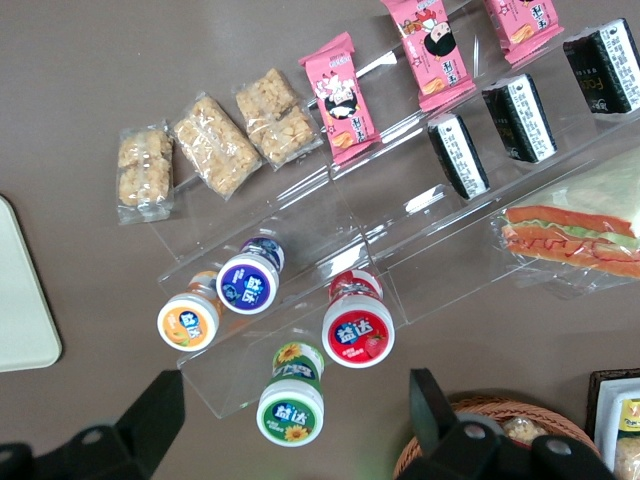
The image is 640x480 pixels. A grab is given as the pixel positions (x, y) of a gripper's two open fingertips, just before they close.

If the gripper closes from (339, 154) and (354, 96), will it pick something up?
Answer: No

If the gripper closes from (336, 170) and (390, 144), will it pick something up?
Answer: No

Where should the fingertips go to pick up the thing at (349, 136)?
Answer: [[313, 118], [369, 93]]

